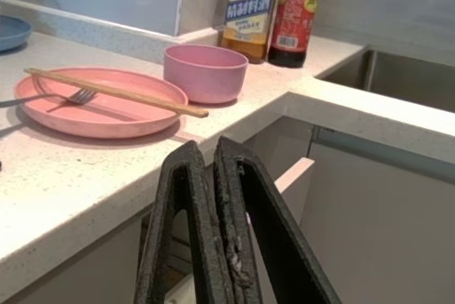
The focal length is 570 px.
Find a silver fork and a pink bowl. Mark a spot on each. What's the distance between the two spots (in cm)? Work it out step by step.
Silver fork: pixel (85, 93), depth ≈ 70.5 cm
Pink bowl: pixel (204, 69), depth ≈ 72.4 cm
Difference in the image plane ≈ 15.2 cm
Depth difference = 72.4 - 70.5 = 1.9 cm
Total distance = √(difference in the image plane² + depth difference²) = √(15.2² + 1.9²) = 15.3 cm
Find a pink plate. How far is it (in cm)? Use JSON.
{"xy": [133, 123], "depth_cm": 59.9}
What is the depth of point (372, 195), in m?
0.854
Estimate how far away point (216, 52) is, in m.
0.807
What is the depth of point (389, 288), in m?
0.892
